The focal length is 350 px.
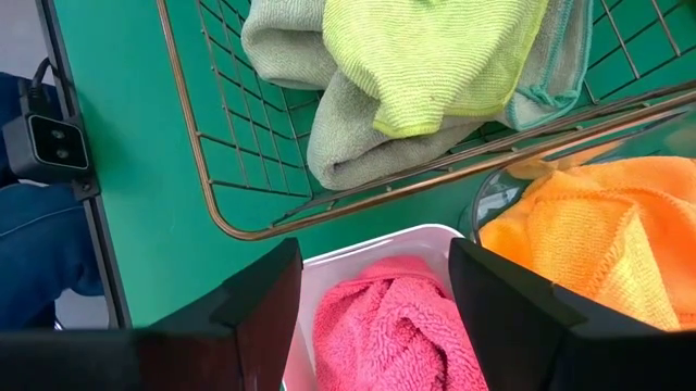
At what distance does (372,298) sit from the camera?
21.9cm

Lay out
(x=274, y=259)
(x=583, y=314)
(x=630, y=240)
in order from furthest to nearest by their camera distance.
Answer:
(x=630, y=240)
(x=274, y=259)
(x=583, y=314)

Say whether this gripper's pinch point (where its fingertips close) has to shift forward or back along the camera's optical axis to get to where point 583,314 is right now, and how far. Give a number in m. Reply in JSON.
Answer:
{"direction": "back", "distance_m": 0.048}

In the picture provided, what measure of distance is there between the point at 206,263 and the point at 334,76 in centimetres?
19.0

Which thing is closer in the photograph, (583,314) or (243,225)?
(583,314)

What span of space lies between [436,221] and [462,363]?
0.368 feet

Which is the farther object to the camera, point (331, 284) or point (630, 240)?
point (331, 284)

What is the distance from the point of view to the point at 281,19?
22.4 cm

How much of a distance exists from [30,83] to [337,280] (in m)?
0.330

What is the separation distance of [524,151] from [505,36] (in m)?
0.078

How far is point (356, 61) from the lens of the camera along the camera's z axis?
0.177 metres

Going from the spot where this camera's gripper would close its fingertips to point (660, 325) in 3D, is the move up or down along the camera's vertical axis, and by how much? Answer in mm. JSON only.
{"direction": "down", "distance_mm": 35}

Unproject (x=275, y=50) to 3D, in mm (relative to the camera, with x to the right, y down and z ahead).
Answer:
(-48, -99, 239)

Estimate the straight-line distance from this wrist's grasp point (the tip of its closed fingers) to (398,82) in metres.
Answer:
0.098

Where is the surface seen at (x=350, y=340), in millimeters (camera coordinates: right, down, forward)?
(3, 92, 223)

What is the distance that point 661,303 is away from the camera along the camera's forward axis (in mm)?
148

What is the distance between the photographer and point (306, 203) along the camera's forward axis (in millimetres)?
268

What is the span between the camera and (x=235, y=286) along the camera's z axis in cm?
7.1

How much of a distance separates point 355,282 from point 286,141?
13.4 centimetres

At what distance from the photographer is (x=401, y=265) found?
22.0 centimetres

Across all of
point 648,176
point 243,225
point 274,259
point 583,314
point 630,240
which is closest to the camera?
point 583,314

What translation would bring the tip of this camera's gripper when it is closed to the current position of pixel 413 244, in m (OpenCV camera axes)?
(0.030, 0.011, 0.101)

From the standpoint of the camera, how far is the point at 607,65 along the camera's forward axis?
10.42 inches

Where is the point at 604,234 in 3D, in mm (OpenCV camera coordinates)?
(129, 19, 174)

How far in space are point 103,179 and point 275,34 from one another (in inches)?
8.66

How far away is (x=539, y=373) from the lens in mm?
68

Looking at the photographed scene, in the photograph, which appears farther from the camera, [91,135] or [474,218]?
[91,135]
